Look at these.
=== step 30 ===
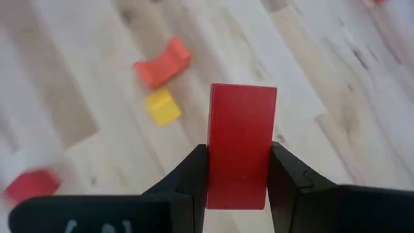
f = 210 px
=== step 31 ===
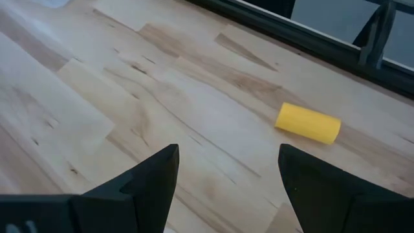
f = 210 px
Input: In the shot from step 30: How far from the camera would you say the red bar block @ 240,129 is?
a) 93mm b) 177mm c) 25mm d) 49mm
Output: a
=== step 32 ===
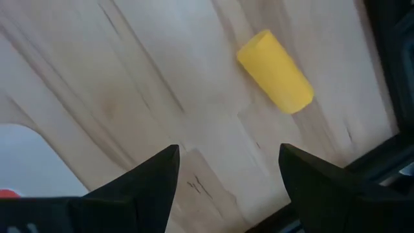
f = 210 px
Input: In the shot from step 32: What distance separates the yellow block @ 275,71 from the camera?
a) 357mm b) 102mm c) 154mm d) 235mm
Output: c
